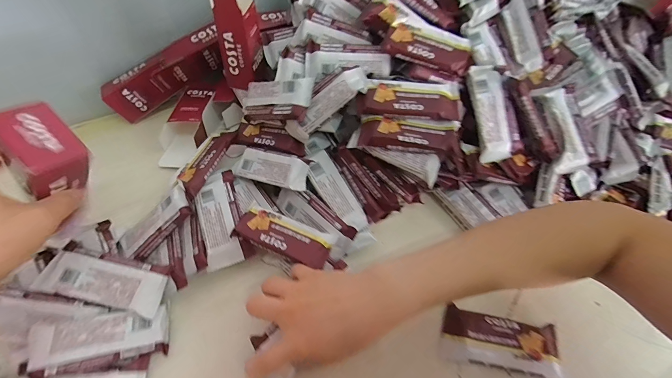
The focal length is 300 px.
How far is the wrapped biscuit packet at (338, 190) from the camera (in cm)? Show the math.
Endpoints: (310, 154), (360, 231)
True size ~ 11.5 cm
Apparent size = sqrt((360 - 310)**2 + (231 - 154)**2) = 92 px
Distance from the camera = focal length * true size / apparent size = 300 * 11.5 / 92 = 37.5 cm
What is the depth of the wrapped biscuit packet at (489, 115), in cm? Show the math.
Endpoints: (485, 65), (501, 161)
True size ~ 11.9 cm
Apparent size = sqrt((501 - 485)**2 + (161 - 65)**2) = 97 px
Distance from the camera = focal length * true size / apparent size = 300 * 11.9 / 97 = 36.8 cm
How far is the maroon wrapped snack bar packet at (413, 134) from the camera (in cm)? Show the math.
Endpoints: (360, 130), (457, 140)
True size ~ 11.1 cm
Apparent size = sqrt((457 - 360)**2 + (140 - 130)**2) = 98 px
Distance from the camera = focal length * true size / apparent size = 300 * 11.1 / 98 = 34.0 cm
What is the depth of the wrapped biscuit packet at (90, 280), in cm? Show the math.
Endpoints: (44, 268), (162, 298)
True size ~ 12.6 cm
Apparent size = sqrt((162 - 44)**2 + (298 - 268)**2) = 122 px
Distance from the camera = focal length * true size / apparent size = 300 * 12.6 / 122 = 31.0 cm
